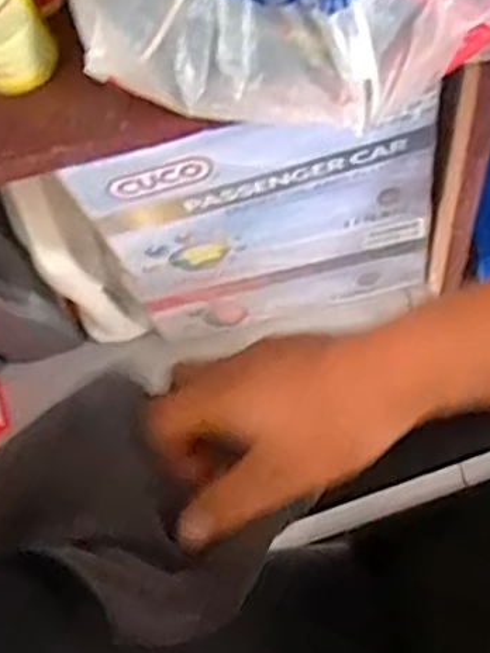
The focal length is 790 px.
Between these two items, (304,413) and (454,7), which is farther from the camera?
(454,7)

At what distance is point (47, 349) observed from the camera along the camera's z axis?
43.05 inches

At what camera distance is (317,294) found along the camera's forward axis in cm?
104.3

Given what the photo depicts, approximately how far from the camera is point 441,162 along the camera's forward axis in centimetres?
82.0

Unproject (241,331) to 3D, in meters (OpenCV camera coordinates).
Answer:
(-0.001, 0.012, 1.082)

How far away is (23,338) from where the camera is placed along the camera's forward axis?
1.076 m

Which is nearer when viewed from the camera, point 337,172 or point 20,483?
point 20,483

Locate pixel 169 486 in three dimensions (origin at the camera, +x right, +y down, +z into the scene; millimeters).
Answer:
(-35, 77, 377)

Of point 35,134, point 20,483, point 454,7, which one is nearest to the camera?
point 20,483

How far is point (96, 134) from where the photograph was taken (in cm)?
65.5

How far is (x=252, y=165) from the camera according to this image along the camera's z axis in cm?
73.8

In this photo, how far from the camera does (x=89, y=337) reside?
3.570ft

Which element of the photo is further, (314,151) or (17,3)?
(314,151)

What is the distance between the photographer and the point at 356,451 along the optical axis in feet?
1.148

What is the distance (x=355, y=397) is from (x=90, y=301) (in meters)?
0.682

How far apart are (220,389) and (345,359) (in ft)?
0.200

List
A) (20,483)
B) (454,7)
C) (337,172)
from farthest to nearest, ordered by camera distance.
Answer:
(337,172) → (454,7) → (20,483)

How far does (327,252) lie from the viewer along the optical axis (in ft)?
3.055

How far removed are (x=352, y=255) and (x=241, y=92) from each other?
1.259ft

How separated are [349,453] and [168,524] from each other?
0.295 ft

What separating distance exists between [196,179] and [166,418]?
395 mm

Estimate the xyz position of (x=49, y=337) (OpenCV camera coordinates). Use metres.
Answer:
(-0.246, 0.022, 1.086)

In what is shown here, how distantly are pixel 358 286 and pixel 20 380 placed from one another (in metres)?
0.459
